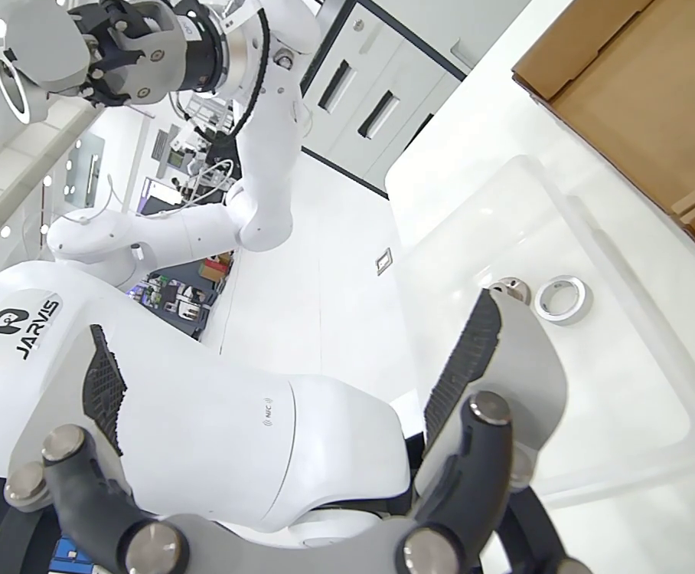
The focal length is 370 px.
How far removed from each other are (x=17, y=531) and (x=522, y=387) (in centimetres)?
10.4

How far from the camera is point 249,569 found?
0.170 ft

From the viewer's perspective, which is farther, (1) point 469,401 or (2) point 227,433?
(2) point 227,433

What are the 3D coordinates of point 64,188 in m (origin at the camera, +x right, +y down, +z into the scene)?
(-4.449, -1.567, 5.254)

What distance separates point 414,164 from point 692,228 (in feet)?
1.870

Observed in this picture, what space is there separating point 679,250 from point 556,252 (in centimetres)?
11.3

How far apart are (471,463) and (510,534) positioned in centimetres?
2.5

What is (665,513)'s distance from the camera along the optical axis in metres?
0.267

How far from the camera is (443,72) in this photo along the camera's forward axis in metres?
0.912

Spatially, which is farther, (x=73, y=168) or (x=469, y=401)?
(x=73, y=168)

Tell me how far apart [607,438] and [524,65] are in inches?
17.26

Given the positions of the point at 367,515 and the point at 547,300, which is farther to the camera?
the point at 367,515

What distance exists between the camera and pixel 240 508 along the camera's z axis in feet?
1.404

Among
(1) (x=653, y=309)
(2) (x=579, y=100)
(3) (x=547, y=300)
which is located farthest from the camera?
(2) (x=579, y=100)

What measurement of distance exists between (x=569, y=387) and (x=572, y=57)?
399mm

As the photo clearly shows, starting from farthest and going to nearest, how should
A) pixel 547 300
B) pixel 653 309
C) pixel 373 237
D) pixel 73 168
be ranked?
pixel 73 168, pixel 373 237, pixel 547 300, pixel 653 309

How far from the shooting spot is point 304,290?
120.57 inches

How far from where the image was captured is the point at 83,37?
21.9 centimetres

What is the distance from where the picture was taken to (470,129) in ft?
2.159

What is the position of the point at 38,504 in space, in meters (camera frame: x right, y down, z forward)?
(-0.059, 0.042, 0.060)

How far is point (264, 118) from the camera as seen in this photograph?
380 millimetres

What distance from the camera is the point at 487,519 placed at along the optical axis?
6.4cm

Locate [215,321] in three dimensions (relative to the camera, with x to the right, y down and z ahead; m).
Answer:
(-1.717, 0.438, 4.510)
